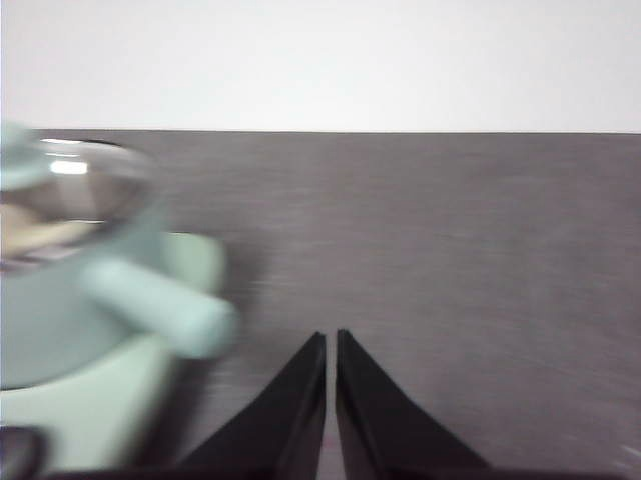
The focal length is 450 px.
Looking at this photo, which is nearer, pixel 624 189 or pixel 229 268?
pixel 229 268

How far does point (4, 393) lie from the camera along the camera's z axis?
0.845ft

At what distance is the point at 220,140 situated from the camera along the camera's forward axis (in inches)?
27.65

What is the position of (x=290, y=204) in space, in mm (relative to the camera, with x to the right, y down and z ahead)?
(-45, -41, 539)

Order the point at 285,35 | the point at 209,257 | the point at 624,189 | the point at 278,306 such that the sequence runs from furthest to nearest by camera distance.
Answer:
the point at 285,35
the point at 624,189
the point at 278,306
the point at 209,257

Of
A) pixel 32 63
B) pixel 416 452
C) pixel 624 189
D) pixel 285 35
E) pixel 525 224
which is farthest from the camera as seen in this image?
pixel 32 63

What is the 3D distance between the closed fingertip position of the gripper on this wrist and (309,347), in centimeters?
1.4

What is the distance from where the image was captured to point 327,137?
0.703 metres

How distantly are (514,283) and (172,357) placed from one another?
0.982 ft

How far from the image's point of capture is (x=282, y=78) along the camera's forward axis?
68.6cm

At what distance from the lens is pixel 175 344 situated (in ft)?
0.731

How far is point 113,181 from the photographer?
318 mm

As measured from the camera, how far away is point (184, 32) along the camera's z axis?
2.174 feet

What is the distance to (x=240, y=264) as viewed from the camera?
0.444 meters

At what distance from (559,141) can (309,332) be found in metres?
0.520

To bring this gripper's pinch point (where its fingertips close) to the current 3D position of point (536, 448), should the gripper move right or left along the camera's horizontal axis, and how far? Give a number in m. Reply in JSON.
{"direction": "right", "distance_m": 0.130}

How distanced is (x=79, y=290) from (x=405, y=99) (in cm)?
56.0

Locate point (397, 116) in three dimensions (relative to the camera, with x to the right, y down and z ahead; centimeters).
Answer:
(10.6, -19.0, 70.1)

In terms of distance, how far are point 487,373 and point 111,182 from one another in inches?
11.93

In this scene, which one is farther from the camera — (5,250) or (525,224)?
(525,224)

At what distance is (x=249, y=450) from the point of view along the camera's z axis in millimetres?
71

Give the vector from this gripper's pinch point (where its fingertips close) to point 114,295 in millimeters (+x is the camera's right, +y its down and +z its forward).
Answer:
(-119, 2, 127)

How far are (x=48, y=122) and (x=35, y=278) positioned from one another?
65.0cm

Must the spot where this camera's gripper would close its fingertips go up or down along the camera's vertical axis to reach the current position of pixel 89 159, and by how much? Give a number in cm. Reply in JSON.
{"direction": "up", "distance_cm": 8.6}

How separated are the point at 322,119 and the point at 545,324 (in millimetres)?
469

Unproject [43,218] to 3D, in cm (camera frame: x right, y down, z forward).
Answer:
(-18.3, -1.3, 29.2)
